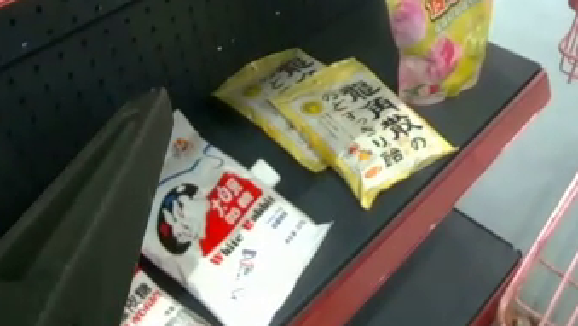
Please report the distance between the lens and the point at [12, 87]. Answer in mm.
526 millimetres.

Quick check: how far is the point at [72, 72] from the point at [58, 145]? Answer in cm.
8 centimetres

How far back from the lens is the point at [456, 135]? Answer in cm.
That's 61 centimetres.

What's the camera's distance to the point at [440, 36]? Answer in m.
The camera is 0.60 metres from the point at [440, 36].

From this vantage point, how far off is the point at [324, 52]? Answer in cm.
Looks like 73 centimetres.

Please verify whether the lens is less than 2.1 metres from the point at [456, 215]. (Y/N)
Y

